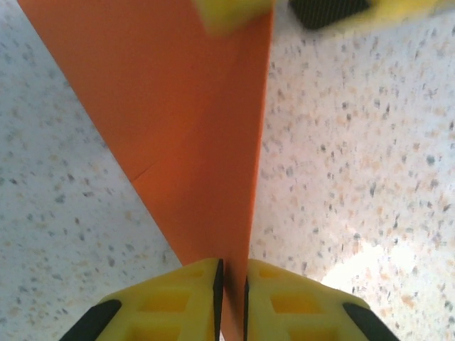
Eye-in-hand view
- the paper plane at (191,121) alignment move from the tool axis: 2 cm left, then 4 cm up
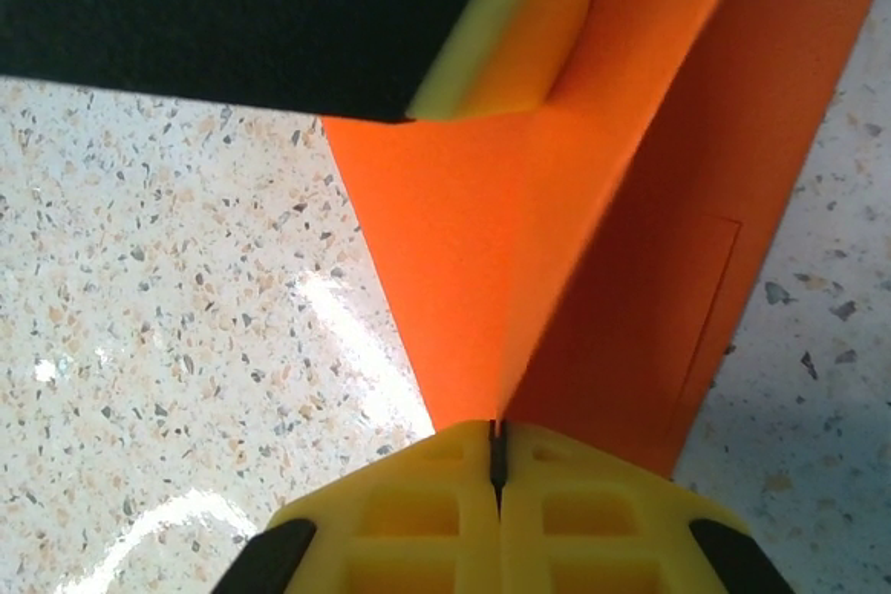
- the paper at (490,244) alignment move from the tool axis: 0 cm left, then 2 cm up
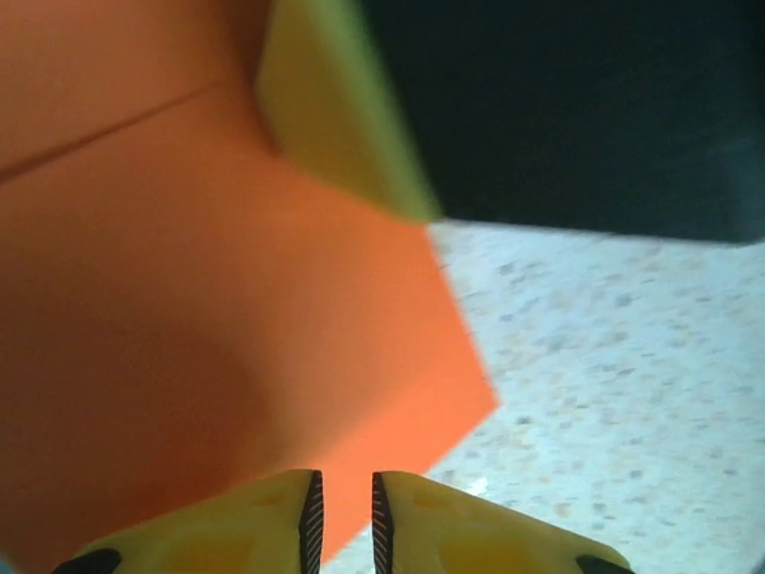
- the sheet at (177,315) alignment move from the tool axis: 3 cm left, then 3 cm up
